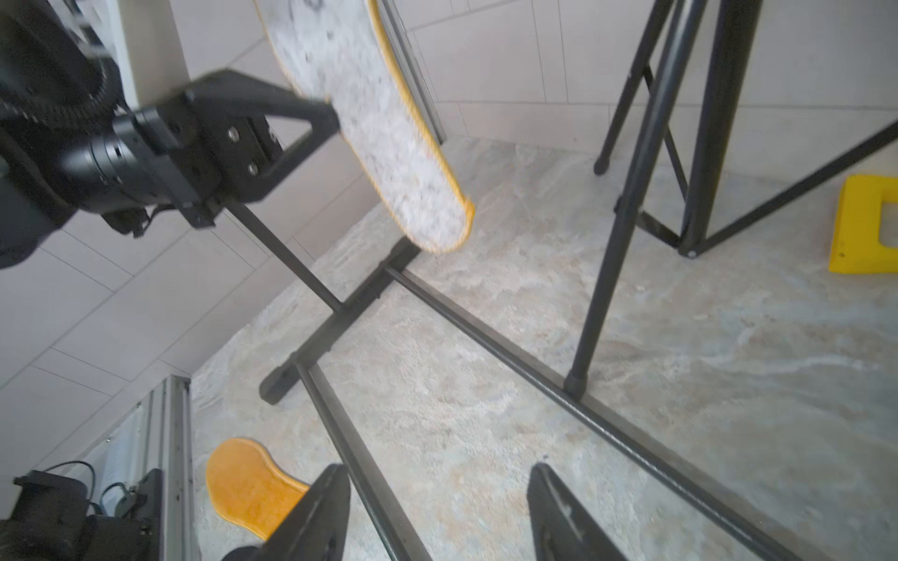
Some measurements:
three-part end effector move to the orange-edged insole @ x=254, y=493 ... left by 8.7 in, then down by 11.0 in, then forward by 7.0 in
